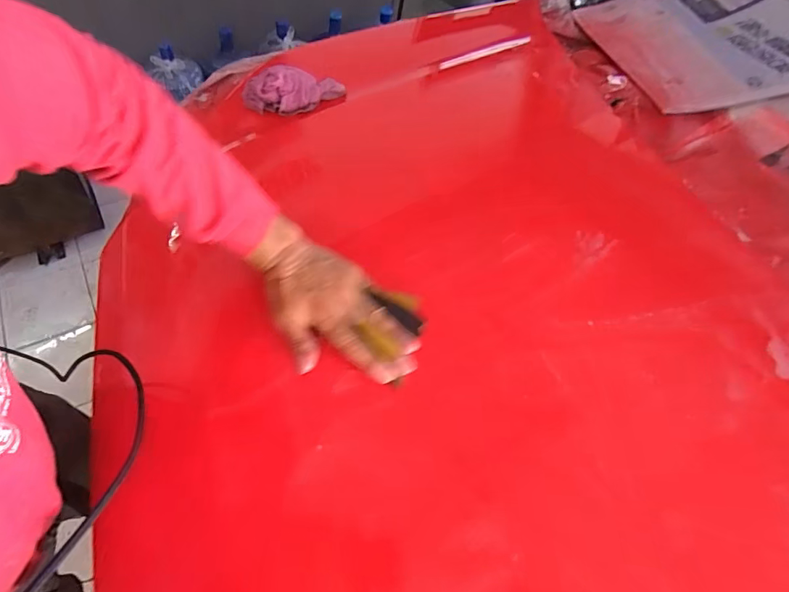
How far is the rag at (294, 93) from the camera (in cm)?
71.7
